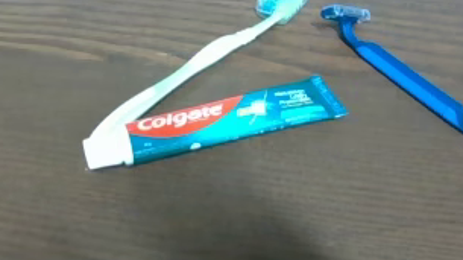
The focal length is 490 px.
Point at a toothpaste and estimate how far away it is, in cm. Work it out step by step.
Position in the image: (290, 105)
Edge pixels: (86, 152), (333, 95)
Size in the image = sqrt((333 - 86)^2 + (152 - 95)^2) = 253 px
True size ≈ 14.3 cm
Depth = focal length * true size / size in the image = 490 * 14.3 / 253 = 27.7 cm
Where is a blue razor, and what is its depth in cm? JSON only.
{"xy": [348, 15], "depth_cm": 32.4}
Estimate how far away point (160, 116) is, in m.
0.267
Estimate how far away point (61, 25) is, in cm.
34.7
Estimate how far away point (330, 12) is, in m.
0.325
